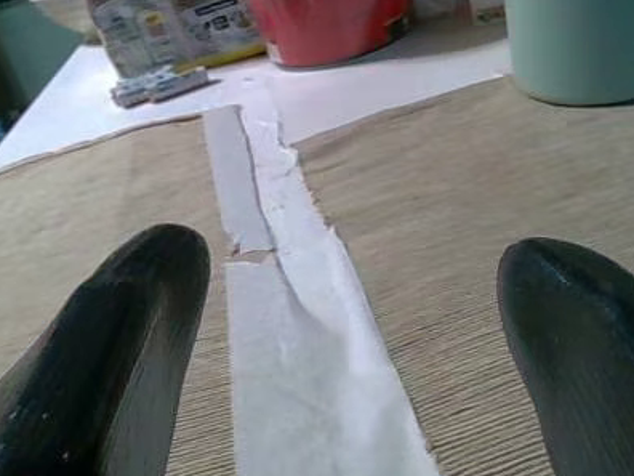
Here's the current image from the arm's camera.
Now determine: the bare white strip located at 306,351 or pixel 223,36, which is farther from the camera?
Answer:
pixel 223,36
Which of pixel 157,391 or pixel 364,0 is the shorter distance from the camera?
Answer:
pixel 157,391
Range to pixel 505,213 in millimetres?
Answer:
215
